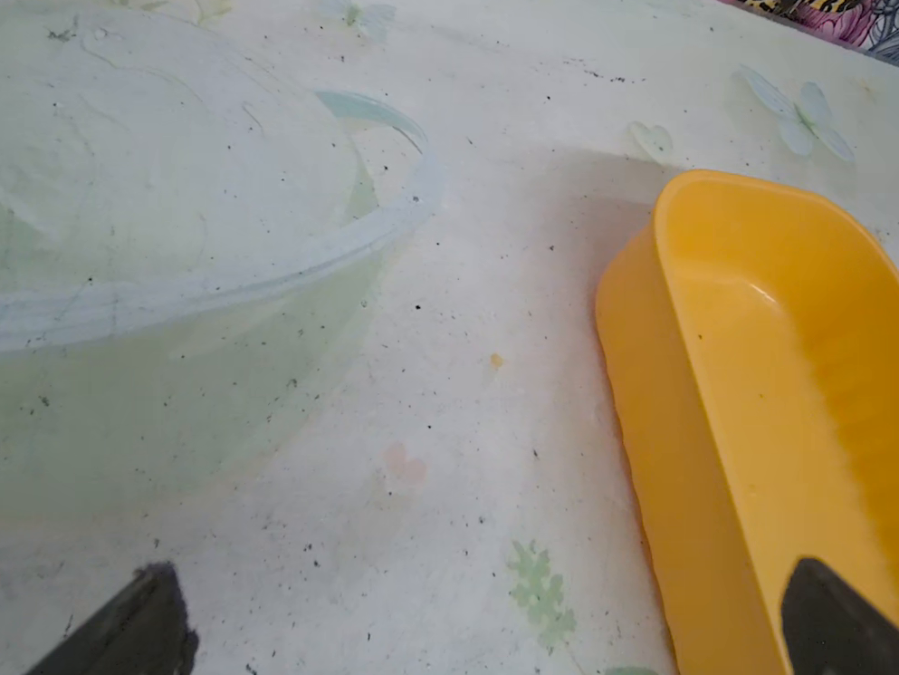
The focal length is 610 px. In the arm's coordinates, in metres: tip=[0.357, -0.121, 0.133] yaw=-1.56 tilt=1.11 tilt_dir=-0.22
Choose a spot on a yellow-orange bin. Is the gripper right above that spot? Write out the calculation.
Yellow-orange bin: at (802, 437)
Going straight down, the gripper lands at: (316, 655)
Gap right in the picture: about 0.243 m
Gap up in the picture: about 0.094 m
Picture right, in the arm's axes = (cos(yaw), sin(yaw)) = (cos(-1.56), sin(-1.56)) = (0.011, -1.000)
Picture up, in the arm's axes = (-sin(yaw), cos(yaw)) = (1.000, 0.011)
Move = gap right * picture right + gap up * picture up = 0.243 * (0.011, -1.000) + 0.094 * (1.000, 0.011) = (0.097, -0.242) m
Goal = tip + move = (0.357, -0.121) + (0.097, -0.242) = (0.454, -0.363) m
Length of the move = sqrt(0.097^2 + (-0.242)^2) = 0.261 m
Lined up (within 0.02 m)? 0.261 >= 0.02, so no
